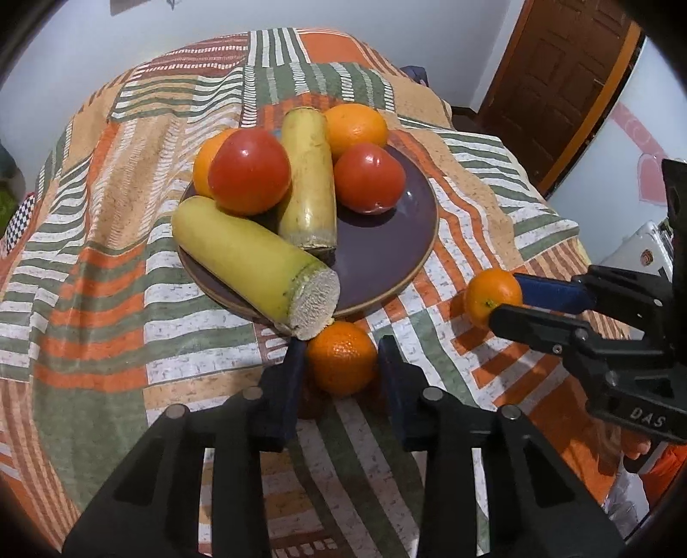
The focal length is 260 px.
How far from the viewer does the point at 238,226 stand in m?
0.123

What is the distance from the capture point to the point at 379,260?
16.2 centimetres

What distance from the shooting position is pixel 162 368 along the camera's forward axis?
115mm

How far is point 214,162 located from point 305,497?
16.7cm

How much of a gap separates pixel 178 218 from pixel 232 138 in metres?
0.058

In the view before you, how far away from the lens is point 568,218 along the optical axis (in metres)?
0.874

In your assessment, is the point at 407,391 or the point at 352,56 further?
the point at 352,56

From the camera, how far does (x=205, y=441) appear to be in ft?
0.205

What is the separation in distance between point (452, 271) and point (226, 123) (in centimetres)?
25.6

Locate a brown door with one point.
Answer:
(558, 82)

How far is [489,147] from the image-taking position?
0.903 feet

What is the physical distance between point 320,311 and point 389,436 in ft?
0.236

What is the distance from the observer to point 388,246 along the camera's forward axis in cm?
16.9

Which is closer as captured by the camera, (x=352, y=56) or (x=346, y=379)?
(x=346, y=379)

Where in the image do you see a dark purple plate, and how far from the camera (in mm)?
(378, 245), 172 mm

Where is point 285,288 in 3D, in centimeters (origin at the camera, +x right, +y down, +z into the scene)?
(-2.4, 0.5, 10.4)

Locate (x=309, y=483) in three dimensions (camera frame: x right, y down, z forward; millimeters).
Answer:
(-17, 98, 96)

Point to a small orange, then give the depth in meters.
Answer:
(342, 357), 0.112 meters

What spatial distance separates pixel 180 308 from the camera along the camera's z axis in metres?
0.134
